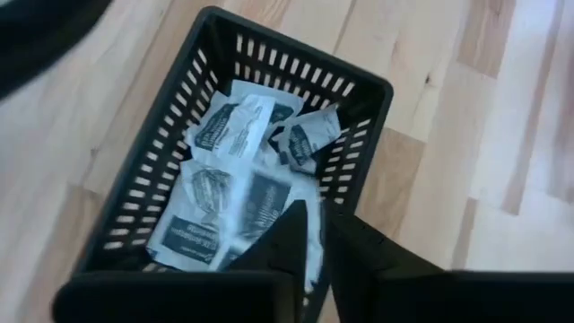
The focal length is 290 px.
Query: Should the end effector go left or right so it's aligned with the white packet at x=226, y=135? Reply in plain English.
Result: Left, judging by the image.
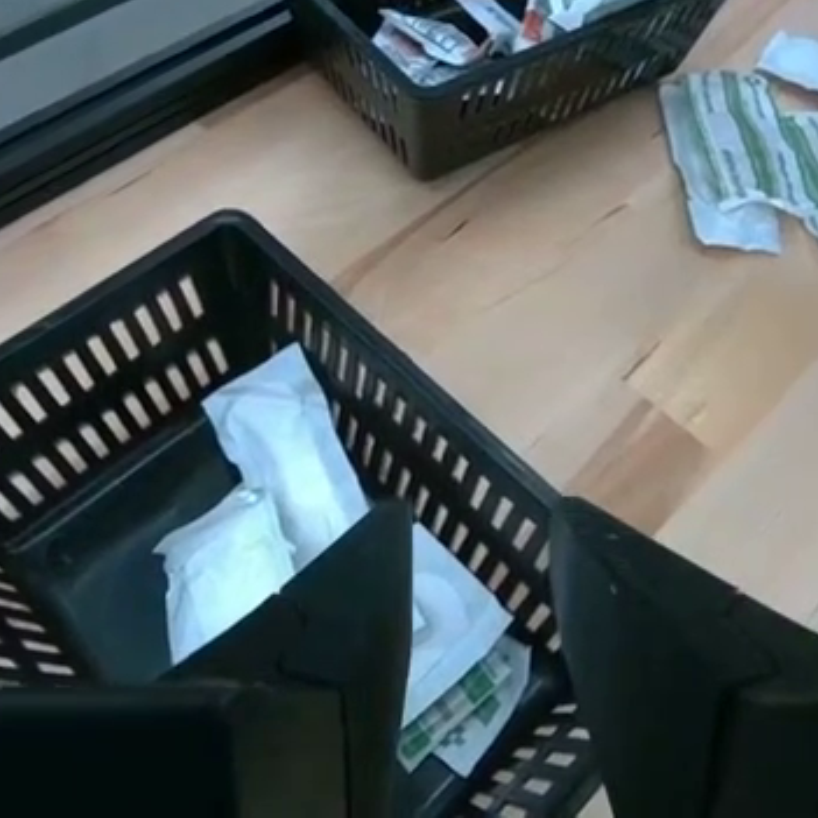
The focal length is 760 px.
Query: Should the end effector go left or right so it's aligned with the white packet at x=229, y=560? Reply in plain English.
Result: Left, judging by the image.
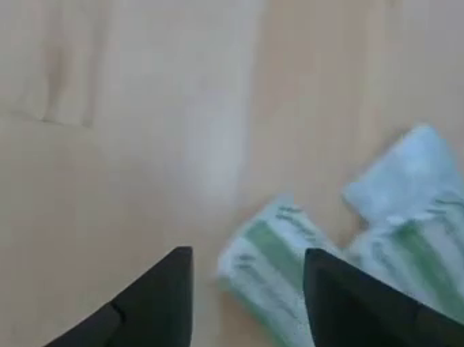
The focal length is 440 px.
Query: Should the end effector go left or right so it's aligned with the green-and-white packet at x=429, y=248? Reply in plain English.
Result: Right, judging by the image.
